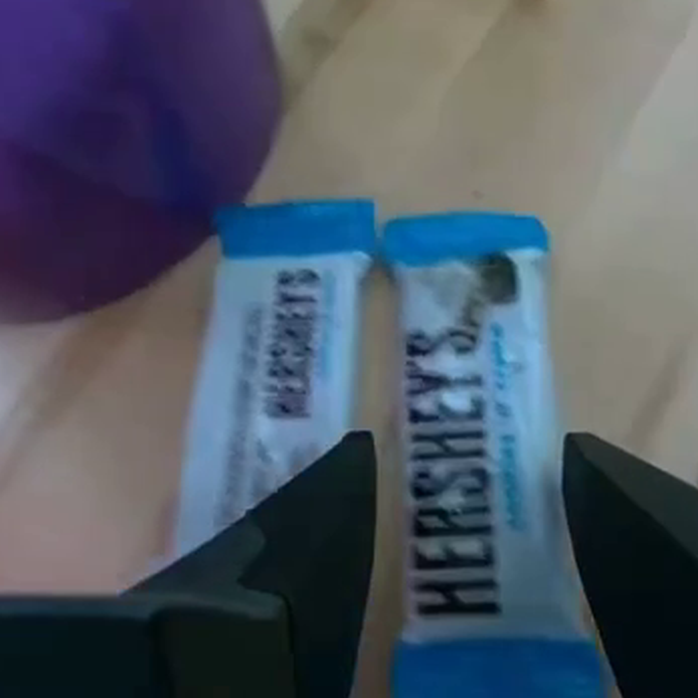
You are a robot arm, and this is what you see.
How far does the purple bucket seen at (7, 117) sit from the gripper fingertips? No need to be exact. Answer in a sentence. Distance from the claw tips to the purple bucket seen at (7, 117) is estimated at 3 in.
